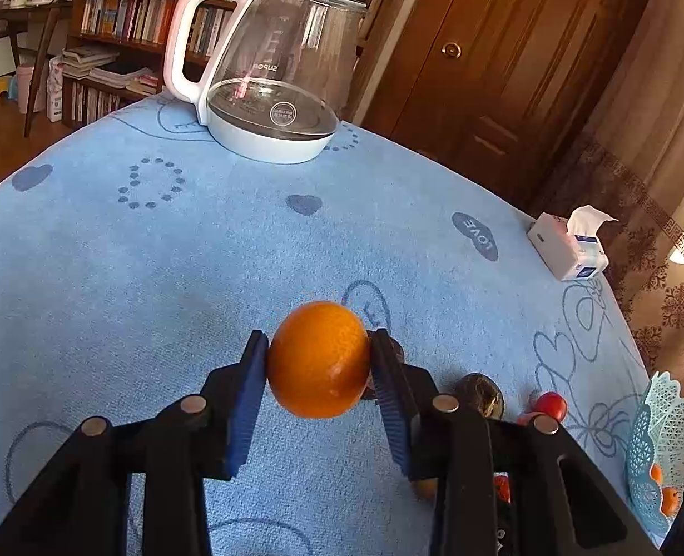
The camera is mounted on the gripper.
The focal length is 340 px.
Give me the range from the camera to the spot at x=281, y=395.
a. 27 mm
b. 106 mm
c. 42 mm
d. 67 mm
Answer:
b.
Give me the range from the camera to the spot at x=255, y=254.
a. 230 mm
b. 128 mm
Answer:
a.
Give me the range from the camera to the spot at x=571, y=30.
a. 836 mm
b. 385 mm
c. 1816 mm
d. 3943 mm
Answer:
a.
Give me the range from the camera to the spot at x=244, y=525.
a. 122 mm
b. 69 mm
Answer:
a.
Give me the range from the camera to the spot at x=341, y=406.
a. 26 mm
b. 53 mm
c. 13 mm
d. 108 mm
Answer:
d.
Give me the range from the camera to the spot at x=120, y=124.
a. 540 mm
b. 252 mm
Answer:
b.
